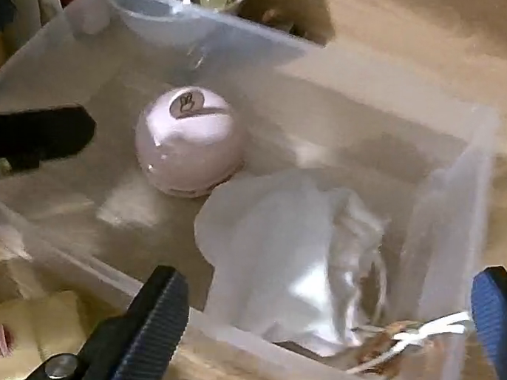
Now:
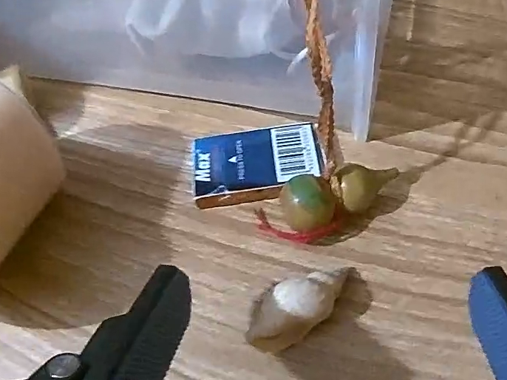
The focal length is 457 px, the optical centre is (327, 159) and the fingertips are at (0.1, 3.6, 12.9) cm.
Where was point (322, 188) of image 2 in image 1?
out of view
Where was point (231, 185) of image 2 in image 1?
out of view
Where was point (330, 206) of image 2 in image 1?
out of view
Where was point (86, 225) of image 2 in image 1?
out of view
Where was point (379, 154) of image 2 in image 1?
out of view
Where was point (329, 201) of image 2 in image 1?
out of view
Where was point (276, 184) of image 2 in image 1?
out of view
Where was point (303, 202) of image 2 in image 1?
out of view
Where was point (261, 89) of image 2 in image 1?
[306, 373]
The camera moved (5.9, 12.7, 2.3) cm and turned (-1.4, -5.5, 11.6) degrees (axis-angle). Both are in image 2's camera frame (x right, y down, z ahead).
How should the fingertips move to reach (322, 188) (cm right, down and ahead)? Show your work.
Same point in image 1: out of view, so can't triangulate
Depth by eye: about 14.3 cm
Right of the camera = (x - centre x) * depth / focal length = (322 - 327) * 14.3 / 457 = -0.2 cm
Down from the camera = (y - centre y) * depth / focal length = (188 - 159) * 14.3 / 457 = 0.9 cm
Offset = (right, down, depth) - fingertips = (-0.2, 0.9, 14.3) - (0.1, 3.6, 12.9) = (-0.3, -2.7, 1.4) cm
Between the fingers? no
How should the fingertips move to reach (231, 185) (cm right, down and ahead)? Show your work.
Same point in image 1: out of view, so can't triangulate
Depth by eye: about 15.5 cm
Right of the camera = (x - centre x) * depth / focal length = (231 - 327) * 15.5 / 457 = -3.3 cm
Down from the camera = (y - centre y) * depth / focal length = (185 - 159) * 15.5 / 457 = 0.9 cm
Offset = (right, down, depth) - fingertips = (-3.3, 0.9, 15.5) - (0.1, 3.6, 12.9) = (-3.4, -2.7, 2.6) cm
Between the fingers? no
